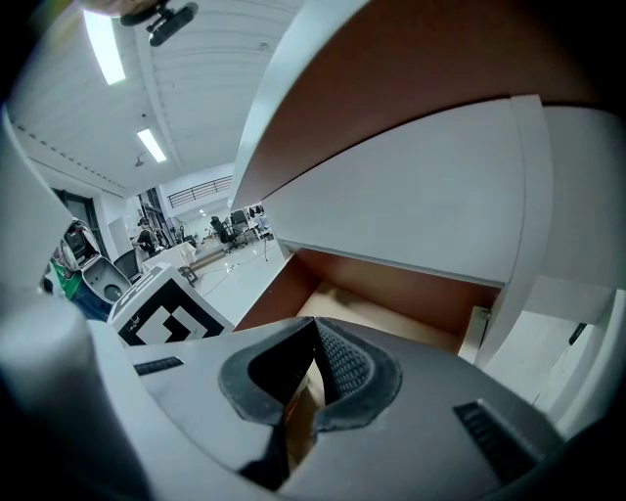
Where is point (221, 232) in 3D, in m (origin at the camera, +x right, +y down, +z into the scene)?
(-2.559, -0.391, 3.657)

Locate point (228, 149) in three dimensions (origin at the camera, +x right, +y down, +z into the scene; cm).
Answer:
(-238.4, -267.7, 330.5)

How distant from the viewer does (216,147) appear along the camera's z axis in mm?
2957

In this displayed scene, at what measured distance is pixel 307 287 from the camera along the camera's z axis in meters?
0.34

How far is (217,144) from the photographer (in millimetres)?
2864

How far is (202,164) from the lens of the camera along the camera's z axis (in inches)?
131.50

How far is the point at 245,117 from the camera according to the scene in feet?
7.84

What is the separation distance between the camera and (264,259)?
2.37 m

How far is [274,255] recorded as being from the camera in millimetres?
2422

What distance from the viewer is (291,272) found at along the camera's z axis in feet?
1.01

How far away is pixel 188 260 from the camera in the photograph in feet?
6.53
